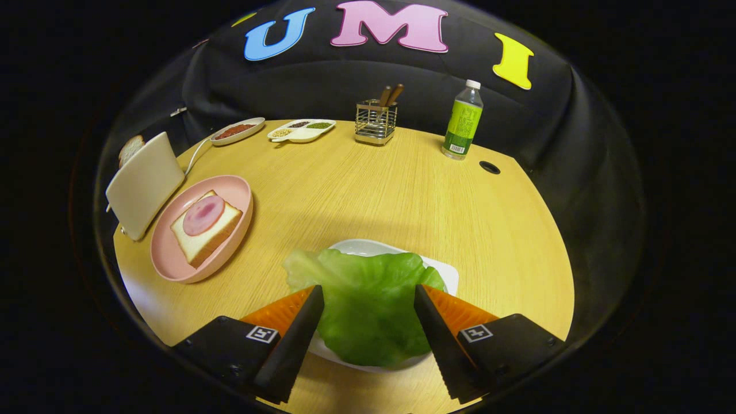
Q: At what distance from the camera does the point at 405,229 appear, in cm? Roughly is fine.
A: 23 centimetres
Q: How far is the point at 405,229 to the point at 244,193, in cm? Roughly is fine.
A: 24 centimetres
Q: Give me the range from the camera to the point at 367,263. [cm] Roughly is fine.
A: 16 centimetres
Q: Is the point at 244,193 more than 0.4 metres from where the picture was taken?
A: no
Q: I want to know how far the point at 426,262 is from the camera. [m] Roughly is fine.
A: 0.19 metres
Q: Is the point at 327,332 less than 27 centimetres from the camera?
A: yes
